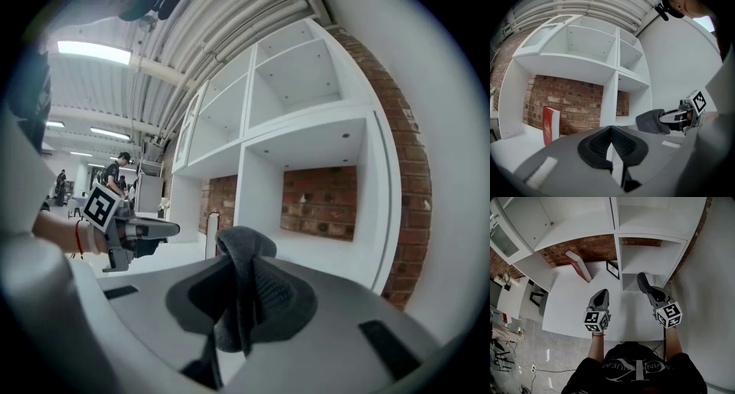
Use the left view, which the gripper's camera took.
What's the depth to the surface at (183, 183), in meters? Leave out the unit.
0.799
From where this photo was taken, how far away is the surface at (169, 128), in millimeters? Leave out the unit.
2020
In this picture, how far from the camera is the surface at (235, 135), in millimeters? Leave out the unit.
703
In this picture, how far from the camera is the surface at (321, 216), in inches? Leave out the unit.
16.0
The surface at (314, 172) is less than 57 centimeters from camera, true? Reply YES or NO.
YES
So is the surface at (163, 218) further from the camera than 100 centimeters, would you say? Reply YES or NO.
YES
